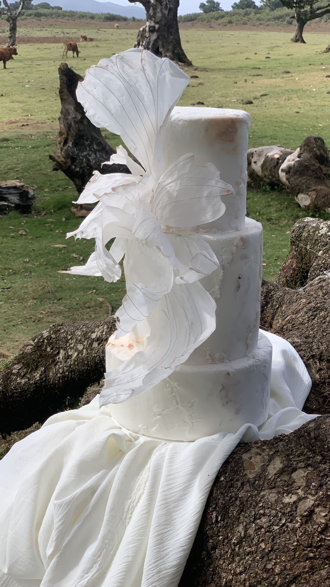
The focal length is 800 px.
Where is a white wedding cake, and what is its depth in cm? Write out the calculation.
Pixel: (235, 294)
Edges: (197, 438), (228, 111)
Apparent span = √((228 − 197)² + (438 − 111)²) = 328 px
True span ≈ 44.0 cm
Distance from the camera = focal length × true span / apparent span = 800 × 44.0 / 328 = 107.3 cm
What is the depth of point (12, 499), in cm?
105.9
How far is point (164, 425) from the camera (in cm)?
108.0
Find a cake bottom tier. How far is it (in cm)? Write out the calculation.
Pixel: (202, 398)
Edges: (118, 423), (269, 378)
Apparent span = √((269 − 118)² + (423 − 378)²) = 158 px
True span ≈ 21.1 cm
Distance from the camera = focal length × true span / apparent span = 800 × 21.1 / 158 = 106.8 cm
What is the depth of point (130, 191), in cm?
102.4
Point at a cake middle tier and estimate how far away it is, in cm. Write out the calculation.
Pixel: (233, 294)
Edges: (224, 359), (246, 217)
Apparent span = √((246 − 224)² + (359 − 217)²) = 144 px
True span ≈ 19.3 cm
Distance from the camera = focal length × true span / apparent span = 800 × 19.3 / 144 = 107.2 cm
